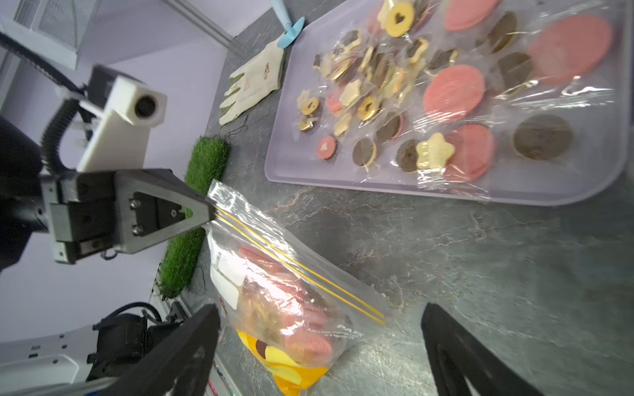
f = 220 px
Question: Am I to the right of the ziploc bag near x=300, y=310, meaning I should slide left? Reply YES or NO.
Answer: YES

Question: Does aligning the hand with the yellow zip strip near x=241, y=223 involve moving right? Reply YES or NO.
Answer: NO

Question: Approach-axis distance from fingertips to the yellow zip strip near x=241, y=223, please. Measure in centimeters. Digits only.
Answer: 8.3

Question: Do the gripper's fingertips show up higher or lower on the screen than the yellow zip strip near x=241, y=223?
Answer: lower

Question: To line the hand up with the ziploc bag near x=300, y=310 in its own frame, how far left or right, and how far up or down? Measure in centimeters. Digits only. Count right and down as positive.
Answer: [-1.4, 6.2]

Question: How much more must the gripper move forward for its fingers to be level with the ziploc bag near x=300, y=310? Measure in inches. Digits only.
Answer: 2.0

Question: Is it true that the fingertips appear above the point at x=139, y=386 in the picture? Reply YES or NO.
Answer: YES

